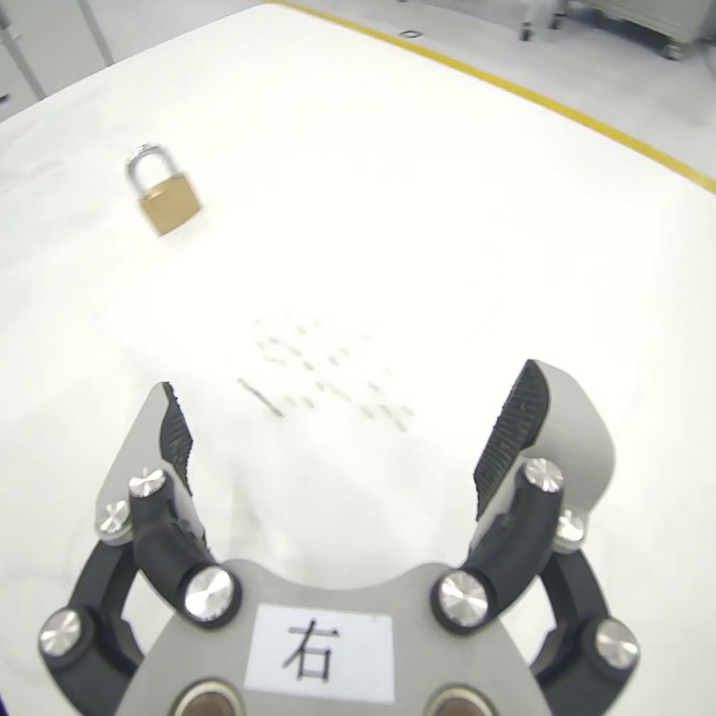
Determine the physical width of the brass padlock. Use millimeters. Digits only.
38

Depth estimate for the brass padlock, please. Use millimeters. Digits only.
270

